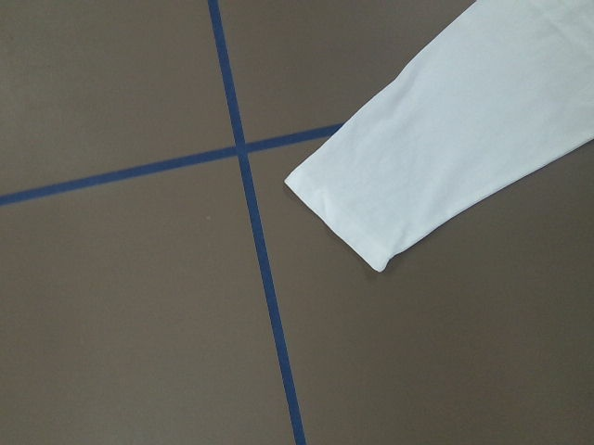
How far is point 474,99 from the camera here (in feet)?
1.397

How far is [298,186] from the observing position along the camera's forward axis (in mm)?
426

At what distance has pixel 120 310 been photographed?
433 mm

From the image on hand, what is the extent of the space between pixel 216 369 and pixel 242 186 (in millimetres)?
184

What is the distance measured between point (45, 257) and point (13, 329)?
0.265 ft

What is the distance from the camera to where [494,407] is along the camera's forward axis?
41.6cm

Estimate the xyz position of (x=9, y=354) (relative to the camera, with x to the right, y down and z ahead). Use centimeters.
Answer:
(-29.2, 13.2, 43.5)

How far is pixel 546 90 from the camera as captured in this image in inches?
16.70

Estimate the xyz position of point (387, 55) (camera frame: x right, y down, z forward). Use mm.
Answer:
(90, -170, 430)

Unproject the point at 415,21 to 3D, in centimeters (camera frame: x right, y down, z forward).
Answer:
(11.8, -20.3, 43.0)

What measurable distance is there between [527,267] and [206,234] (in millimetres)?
317

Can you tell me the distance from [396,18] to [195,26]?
0.202 metres

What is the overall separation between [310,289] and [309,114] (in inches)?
6.88

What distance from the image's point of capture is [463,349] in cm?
42.1

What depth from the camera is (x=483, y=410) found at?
41.6 cm

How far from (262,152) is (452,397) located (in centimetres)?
30.3

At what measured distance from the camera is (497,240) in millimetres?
422

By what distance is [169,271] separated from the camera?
433 mm
